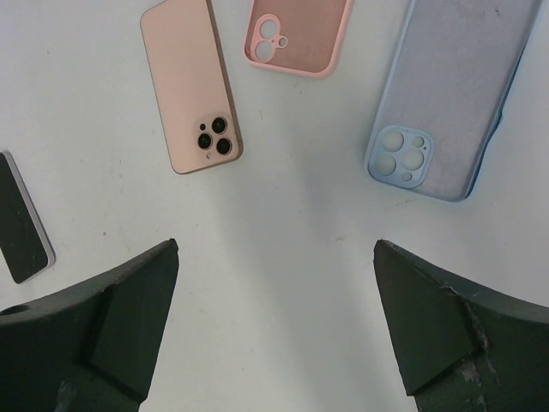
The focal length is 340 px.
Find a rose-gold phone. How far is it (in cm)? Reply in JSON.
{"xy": [177, 27], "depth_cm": 30.3}
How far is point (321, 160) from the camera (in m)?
0.276
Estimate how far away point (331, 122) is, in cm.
26.9
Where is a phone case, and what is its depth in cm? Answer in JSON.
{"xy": [456, 60], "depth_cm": 23.3}
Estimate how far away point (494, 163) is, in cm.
23.2
